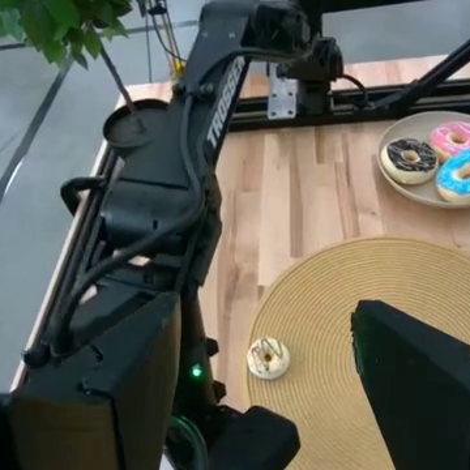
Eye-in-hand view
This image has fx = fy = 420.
> Sliding the white donut at (268, 357) toward the small blue-iced donut at (468, 178)? Push it left or right, as the camera sees it?
a. right
b. left
a
> If you removed whichever of the white donut at (268, 357) or the small blue-iced donut at (468, 178) is further right in the image, which would remain?
a. the small blue-iced donut
b. the white donut
b
> If the photo were read like a map with north at the top, which of the small blue-iced donut at (468, 178) or the white donut at (268, 357) would be further north?
a. the small blue-iced donut
b. the white donut
a
